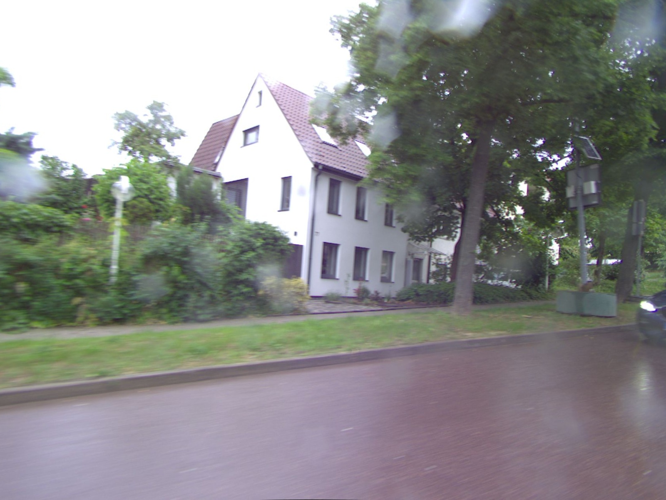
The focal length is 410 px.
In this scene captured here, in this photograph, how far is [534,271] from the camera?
18.3 metres

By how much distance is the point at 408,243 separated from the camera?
21.1 metres

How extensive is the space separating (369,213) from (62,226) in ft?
39.3

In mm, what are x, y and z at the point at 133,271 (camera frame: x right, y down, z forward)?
(-4478, 462, 8990)

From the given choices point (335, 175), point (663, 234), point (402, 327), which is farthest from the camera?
point (663, 234)

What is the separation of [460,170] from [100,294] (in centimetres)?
1143

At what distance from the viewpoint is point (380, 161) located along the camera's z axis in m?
8.58

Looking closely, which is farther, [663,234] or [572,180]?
[663,234]

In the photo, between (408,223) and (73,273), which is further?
(408,223)

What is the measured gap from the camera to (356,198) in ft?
61.0

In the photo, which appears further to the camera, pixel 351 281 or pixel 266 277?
pixel 351 281

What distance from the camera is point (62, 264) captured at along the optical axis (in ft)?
25.8

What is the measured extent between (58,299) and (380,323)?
6404mm

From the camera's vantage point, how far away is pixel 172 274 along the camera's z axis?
29.5 feet

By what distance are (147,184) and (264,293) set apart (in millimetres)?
5794

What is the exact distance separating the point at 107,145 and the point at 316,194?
9.64 meters

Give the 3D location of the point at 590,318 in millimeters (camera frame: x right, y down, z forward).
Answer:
(5506, 1402, 9032)

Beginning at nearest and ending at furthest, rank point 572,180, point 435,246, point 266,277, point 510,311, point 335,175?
point 510,311
point 572,180
point 266,277
point 335,175
point 435,246

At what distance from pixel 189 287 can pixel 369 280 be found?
34.8 feet

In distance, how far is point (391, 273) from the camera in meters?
19.9

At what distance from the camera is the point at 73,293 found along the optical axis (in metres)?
8.25

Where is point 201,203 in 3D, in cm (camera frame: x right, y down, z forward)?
(-442, -148, 1359)

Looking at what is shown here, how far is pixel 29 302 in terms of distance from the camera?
788 centimetres
